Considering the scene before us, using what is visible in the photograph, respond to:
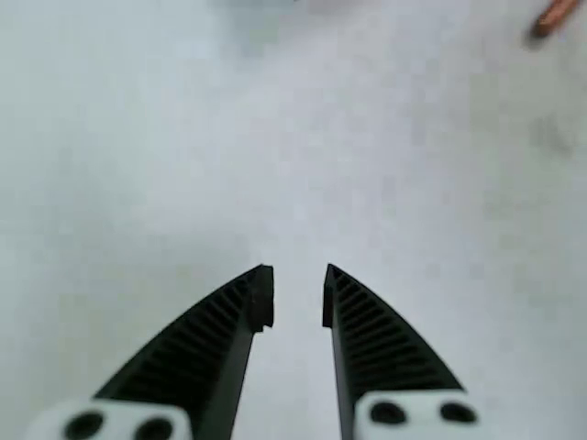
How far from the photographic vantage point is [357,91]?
0.20 meters

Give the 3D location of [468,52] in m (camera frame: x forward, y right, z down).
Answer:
(0.187, 0.079, -0.075)

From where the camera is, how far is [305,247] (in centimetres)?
20.3

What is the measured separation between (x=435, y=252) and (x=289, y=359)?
8.7cm

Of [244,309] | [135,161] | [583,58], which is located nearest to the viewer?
[244,309]

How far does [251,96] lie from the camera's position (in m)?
0.21

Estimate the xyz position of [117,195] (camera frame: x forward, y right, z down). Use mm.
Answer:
(225, -95, -13)

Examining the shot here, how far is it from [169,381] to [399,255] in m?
0.13

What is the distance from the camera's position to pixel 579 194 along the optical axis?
17.7 centimetres

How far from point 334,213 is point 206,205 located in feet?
0.22

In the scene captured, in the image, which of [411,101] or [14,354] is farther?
[14,354]

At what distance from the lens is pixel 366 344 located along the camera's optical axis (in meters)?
0.10

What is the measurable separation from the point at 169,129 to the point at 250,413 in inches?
5.98

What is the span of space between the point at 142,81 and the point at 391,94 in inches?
5.13

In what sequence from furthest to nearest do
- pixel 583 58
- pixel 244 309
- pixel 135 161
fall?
pixel 135 161, pixel 583 58, pixel 244 309

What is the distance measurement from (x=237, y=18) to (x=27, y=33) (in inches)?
5.03

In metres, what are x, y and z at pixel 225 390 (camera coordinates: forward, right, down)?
(0.092, -0.015, 0.038)

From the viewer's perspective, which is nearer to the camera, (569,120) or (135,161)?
(569,120)

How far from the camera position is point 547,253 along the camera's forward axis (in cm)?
18.0

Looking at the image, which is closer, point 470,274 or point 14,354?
point 470,274

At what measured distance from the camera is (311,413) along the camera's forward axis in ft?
0.66

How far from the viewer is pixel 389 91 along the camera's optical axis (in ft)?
0.64

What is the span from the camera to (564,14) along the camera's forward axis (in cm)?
17.4
